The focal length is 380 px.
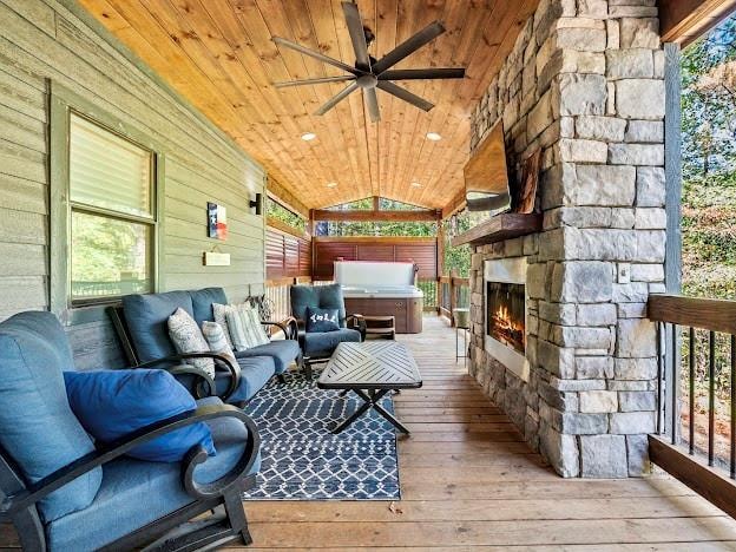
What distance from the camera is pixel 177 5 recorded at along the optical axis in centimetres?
234

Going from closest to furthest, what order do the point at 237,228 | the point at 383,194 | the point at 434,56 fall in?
the point at 434,56
the point at 237,228
the point at 383,194

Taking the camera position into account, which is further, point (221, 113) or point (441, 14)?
point (221, 113)

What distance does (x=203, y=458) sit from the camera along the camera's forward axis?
1306mm

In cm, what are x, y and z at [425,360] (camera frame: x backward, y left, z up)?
(-465, -71, -105)

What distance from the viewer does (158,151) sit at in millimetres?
2919

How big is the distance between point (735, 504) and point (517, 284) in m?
1.55

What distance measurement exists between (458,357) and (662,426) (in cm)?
266

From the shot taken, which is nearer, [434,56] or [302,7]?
[302,7]

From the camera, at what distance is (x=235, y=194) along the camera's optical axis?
15.0 ft

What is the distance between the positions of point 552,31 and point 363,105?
236 cm

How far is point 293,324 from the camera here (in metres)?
4.04

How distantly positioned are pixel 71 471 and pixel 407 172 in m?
6.30

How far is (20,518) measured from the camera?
107 cm

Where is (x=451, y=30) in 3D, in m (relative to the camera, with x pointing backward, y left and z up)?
(-2.65, -0.59, 1.74)

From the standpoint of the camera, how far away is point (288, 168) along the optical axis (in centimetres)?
602

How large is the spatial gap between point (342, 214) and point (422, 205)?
6.43 ft

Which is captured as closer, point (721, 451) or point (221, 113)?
point (721, 451)

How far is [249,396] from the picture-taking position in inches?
95.3

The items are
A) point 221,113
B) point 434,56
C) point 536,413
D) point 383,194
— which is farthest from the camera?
point 383,194

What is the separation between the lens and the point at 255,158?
5257 millimetres

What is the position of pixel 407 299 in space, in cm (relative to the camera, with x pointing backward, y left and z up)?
(-665, -70, -41)

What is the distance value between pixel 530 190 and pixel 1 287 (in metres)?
2.83
